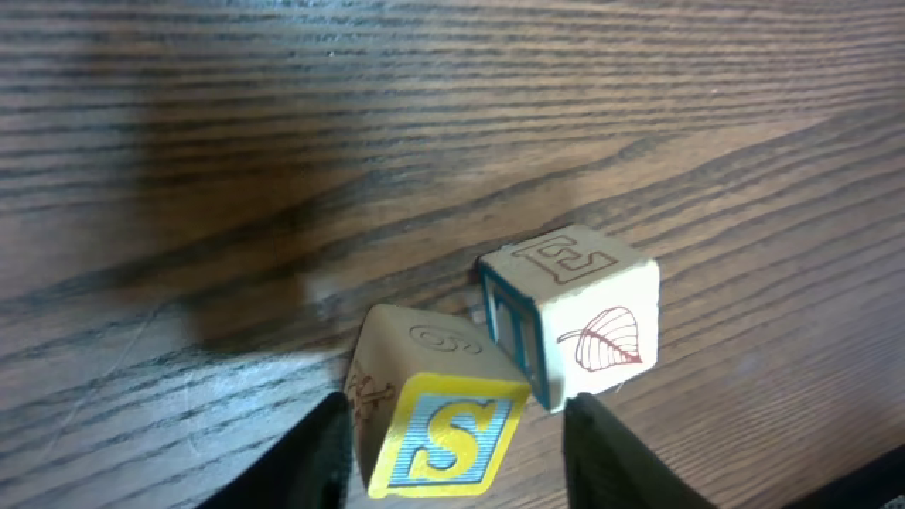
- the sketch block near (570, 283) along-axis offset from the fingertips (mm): 14
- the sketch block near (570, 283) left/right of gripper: right
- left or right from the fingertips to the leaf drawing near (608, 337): right
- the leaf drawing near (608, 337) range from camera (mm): 100
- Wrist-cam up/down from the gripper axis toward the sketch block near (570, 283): up
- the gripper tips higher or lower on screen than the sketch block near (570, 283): lower
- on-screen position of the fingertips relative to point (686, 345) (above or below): below
